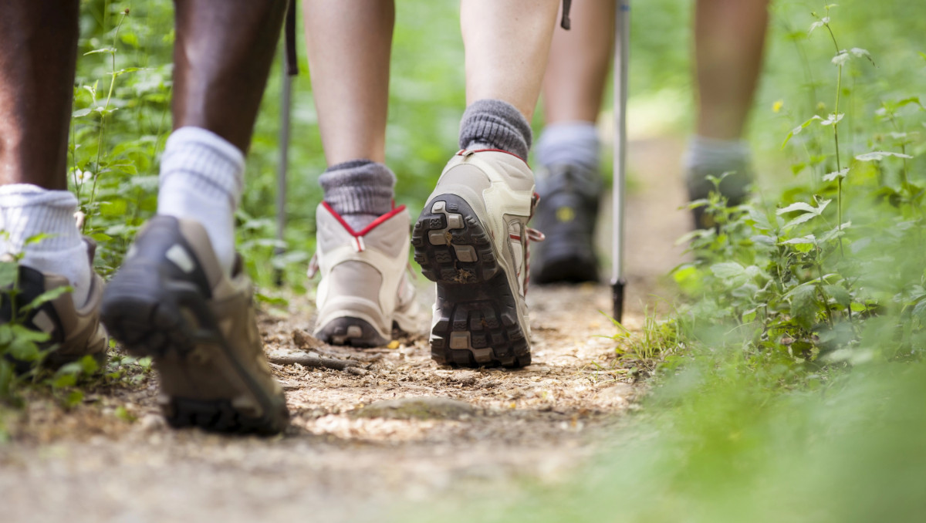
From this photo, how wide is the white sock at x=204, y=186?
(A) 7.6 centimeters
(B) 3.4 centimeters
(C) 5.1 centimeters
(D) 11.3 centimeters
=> (A)
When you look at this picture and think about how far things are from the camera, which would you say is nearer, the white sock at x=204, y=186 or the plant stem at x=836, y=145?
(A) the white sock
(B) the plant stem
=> (A)
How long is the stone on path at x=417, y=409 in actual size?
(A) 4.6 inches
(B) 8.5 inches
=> (A)
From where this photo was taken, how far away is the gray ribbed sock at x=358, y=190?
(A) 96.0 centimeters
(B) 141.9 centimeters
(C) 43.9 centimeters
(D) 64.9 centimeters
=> (B)
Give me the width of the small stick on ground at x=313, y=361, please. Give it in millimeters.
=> 14 millimeters.
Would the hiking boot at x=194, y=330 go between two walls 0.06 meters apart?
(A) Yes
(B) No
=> (B)
